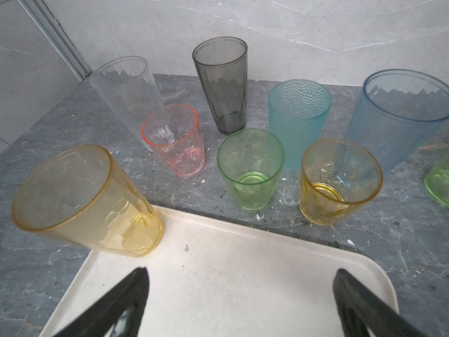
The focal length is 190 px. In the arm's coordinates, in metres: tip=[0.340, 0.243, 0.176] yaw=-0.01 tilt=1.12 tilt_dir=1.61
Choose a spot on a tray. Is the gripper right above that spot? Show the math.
Tray: pixel (245, 277)
Spot straight below the gripper: (255, 303)
Gap right in the picture: about -0.012 m
Gap up in the picture: about 0.025 m
Picture right, in the arm's axes = (cos(yaw), sin(yaw)) = (cos(-0.01), sin(-0.01)) = (1.000, -0.010)
Picture up, in the arm's axes = (-sin(yaw), cos(yaw)) = (0.010, 1.000)
Move = gap right * picture right + gap up * picture up = -0.012 * (1.000, -0.010) + 0.025 * (0.010, 1.000) = (-0.012, 0.025) m
Goal = tip + move = (0.340, 0.243) + (-0.012, 0.025) = (0.328, 0.268) m
Length of the move = sqrt((-0.012)^2 + 0.025^2) = 0.028 m
Lined up (within 0.02 m)? 0.028 >= 0.02, so no
